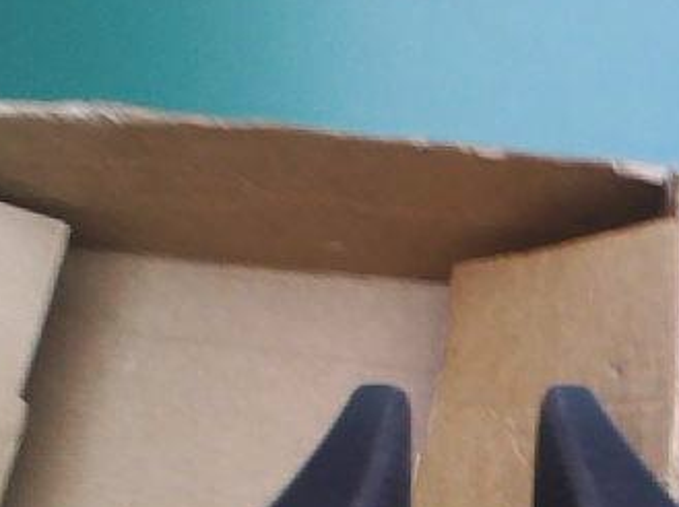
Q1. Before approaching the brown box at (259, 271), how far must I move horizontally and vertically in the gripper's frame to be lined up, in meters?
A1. Left 0.079m and down 0.094m

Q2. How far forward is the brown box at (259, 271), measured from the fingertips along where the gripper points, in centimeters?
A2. About 25.2cm

